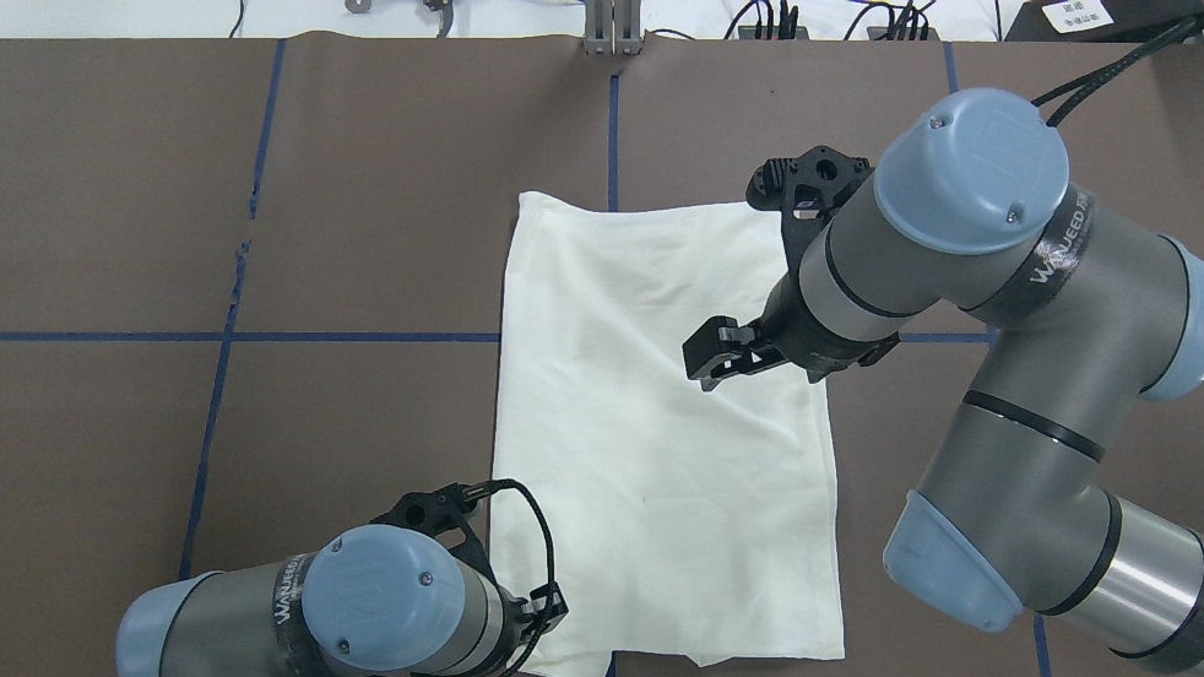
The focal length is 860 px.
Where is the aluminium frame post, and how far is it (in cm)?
(613, 27), 99.0 cm
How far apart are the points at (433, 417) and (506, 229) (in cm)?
23.0
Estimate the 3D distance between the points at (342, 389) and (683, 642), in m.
0.43
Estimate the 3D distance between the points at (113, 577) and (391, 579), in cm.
50.3
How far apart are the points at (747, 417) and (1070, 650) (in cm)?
36.6
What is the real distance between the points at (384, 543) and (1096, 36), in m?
1.11
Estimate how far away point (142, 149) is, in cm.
97.7
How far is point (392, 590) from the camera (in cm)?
45.0
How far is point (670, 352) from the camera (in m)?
0.88
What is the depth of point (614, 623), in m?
0.78
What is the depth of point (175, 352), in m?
0.89
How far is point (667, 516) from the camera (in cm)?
82.2
